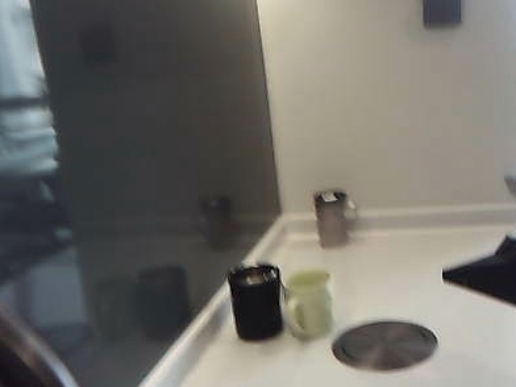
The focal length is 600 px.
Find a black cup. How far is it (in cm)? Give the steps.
Location: (254, 302)
Edge pixels: (253, 265), (263, 339)
Size in the image = √((263 - 253)² + (339 - 265)²) = 75 px
Actual size ≈ 12.6 cm
Depth = focal length × actual size / size in the image = 600 × 12.6 / 75 = 100.8 cm
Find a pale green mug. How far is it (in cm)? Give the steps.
Location: (307, 302)
Edge pixels: (308, 270), (308, 340)
Size in the image = 340 - 270 = 70 px
Actual size ≈ 11.4 cm
Depth = focal length × actual size / size in the image = 600 × 11.4 / 70 = 97.7 cm
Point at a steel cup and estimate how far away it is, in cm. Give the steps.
Location: (331, 216)
Edge pixels: (333, 190), (333, 246)
Size in the image = 246 - 190 = 56 px
Actual size ≈ 13.5 cm
Depth = focal length × actual size / size in the image = 600 × 13.5 / 56 = 144.6 cm
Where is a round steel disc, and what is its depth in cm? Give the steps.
Location: (383, 346)
Edge pixels: (332, 346), (437, 346)
Size in the image = 437 - 332 = 105 px
Actual size ≈ 16.5 cm
Depth = focal length × actual size / size in the image = 600 × 16.5 / 105 = 94.3 cm
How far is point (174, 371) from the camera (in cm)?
87.5
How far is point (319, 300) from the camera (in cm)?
97.4
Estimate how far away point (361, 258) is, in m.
1.327
